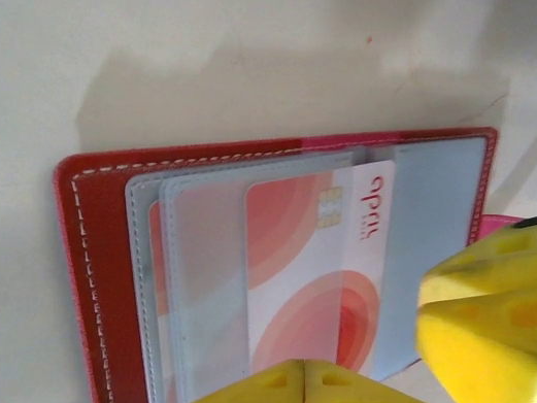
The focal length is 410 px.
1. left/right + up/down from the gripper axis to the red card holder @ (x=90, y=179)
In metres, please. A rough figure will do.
0.04 left and 0.05 up
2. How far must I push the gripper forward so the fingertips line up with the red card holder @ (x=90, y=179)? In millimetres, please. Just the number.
6
